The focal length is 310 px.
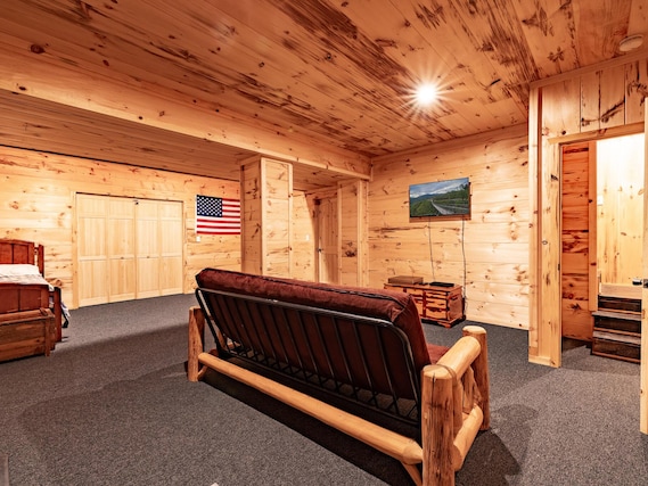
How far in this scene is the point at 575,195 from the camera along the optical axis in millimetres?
3552

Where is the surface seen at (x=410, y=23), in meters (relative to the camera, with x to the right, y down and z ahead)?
(0.59, -1.50, 2.11)

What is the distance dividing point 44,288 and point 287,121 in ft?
10.6

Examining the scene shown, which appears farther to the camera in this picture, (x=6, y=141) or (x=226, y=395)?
(x=6, y=141)

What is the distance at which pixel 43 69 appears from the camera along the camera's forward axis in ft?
7.80

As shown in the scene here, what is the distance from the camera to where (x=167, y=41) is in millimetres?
2304

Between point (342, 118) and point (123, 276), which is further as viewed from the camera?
point (123, 276)

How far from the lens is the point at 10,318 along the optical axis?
9.95 feet

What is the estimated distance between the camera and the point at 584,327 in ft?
11.4

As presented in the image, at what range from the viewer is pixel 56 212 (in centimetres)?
520

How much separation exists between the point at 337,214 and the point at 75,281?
469 cm

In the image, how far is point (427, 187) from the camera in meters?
4.79

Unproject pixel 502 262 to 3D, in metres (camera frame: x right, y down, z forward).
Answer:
(2.41, 0.26, 4.14)

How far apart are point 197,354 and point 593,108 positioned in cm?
389

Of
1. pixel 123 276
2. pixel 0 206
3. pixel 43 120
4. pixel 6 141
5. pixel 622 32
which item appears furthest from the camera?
pixel 123 276

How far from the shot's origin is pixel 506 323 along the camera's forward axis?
4.08 m

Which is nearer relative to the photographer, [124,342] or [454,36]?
[454,36]

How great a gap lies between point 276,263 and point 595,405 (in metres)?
3.21

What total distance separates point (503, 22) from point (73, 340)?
513 centimetres

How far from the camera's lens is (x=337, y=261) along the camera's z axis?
6.02 metres

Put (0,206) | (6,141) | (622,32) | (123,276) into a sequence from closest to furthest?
(622,32), (6,141), (0,206), (123,276)

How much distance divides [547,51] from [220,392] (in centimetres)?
368

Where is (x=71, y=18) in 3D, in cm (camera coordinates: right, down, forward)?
(-167, -148, 207)
